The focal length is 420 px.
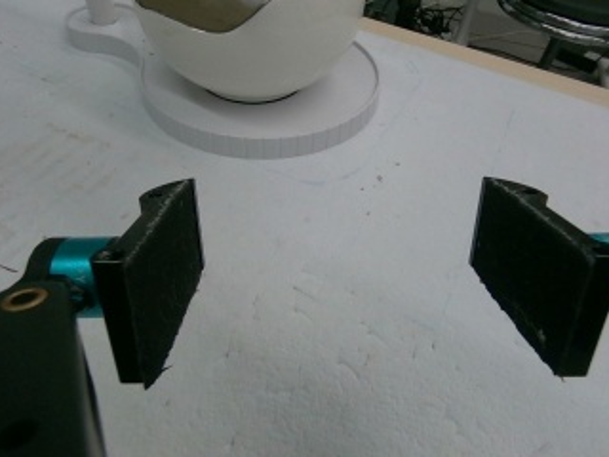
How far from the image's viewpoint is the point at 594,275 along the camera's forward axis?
0.073 m

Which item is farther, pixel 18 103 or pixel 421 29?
pixel 421 29

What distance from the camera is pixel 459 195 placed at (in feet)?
0.781

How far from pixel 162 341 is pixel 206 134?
17.8cm

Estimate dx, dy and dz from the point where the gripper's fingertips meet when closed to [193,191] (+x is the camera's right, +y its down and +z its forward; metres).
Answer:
(-0.039, -0.017, 0.001)

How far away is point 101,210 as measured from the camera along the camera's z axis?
214 mm

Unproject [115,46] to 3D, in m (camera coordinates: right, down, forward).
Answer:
(-0.144, -0.138, 0.312)

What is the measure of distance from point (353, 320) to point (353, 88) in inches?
6.69

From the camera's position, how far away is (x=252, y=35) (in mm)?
202

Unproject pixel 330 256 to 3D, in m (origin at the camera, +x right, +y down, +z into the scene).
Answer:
(0.013, 0.014, 0.204)

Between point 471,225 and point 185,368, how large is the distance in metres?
0.160

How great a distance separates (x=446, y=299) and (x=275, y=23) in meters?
0.154

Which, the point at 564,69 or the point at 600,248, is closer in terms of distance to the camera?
the point at 600,248

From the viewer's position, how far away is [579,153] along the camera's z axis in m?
0.271

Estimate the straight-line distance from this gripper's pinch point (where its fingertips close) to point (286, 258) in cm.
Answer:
9.1

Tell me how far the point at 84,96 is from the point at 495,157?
0.903 ft

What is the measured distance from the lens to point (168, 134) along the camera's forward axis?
25.7 centimetres

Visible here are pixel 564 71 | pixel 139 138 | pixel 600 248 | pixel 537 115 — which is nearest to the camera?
pixel 600 248

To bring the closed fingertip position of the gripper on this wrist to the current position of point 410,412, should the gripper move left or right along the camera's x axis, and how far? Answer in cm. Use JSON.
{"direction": "right", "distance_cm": 3.2}

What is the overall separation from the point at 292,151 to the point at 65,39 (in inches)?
8.93

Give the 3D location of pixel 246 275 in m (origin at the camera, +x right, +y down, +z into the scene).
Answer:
(-0.027, 0.022, 0.194)

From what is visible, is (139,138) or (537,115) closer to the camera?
(139,138)

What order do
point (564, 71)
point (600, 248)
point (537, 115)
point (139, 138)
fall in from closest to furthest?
point (600, 248) → point (139, 138) → point (537, 115) → point (564, 71)

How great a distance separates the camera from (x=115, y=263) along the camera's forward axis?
7.3 centimetres

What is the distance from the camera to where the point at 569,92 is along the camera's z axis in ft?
1.101

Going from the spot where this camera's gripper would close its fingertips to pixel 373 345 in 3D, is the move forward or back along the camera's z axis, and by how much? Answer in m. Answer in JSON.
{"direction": "forward", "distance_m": 0.062}

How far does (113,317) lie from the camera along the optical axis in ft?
0.247
